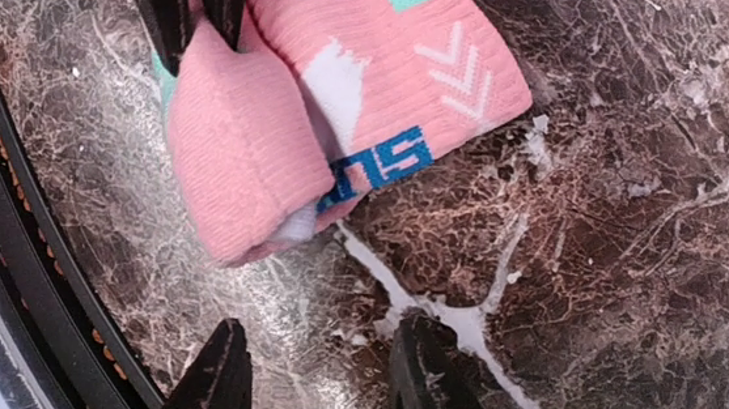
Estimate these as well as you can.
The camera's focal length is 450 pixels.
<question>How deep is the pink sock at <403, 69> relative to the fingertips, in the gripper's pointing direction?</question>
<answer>7 centimetres</answer>
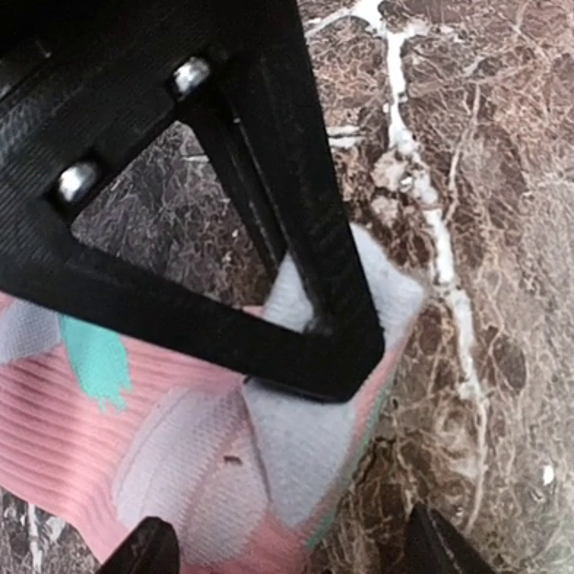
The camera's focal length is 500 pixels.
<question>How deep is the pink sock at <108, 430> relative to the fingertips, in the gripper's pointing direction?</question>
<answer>5 centimetres</answer>
